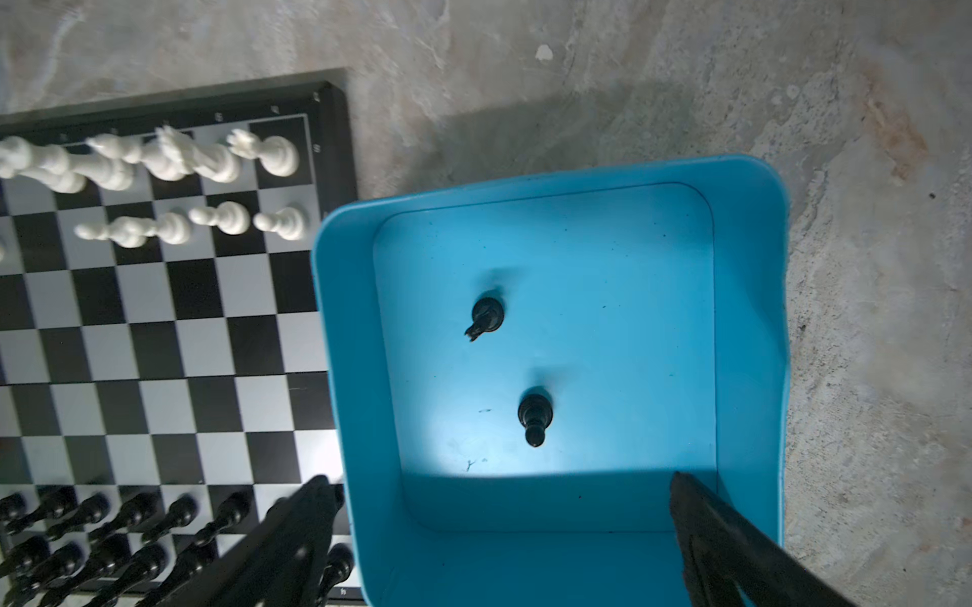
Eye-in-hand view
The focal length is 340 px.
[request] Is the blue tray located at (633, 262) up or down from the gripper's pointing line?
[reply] It's up.
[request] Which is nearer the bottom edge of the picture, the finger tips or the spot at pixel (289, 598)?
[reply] The spot at pixel (289, 598) is nearer the bottom of the picture than the finger tips.
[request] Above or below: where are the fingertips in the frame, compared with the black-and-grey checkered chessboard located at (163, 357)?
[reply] The fingertips appear below the black-and-grey checkered chessboard located at (163, 357) in the frame.
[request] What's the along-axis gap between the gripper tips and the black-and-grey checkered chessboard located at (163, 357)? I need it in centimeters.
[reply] I'd say 10.5 centimeters.
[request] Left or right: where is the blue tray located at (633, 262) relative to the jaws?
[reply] Right, I think.
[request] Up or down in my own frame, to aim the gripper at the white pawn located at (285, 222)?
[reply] You'd move up.
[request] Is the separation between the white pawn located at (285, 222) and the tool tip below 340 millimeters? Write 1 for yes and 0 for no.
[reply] 1
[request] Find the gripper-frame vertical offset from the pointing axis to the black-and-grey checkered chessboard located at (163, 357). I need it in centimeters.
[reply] It's 3.1 centimeters down.
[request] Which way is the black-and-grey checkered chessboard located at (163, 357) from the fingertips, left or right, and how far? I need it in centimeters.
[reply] 19.6 centimeters left, roughly.
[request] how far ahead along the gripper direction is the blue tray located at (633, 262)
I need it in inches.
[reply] Close to 4.3 inches.
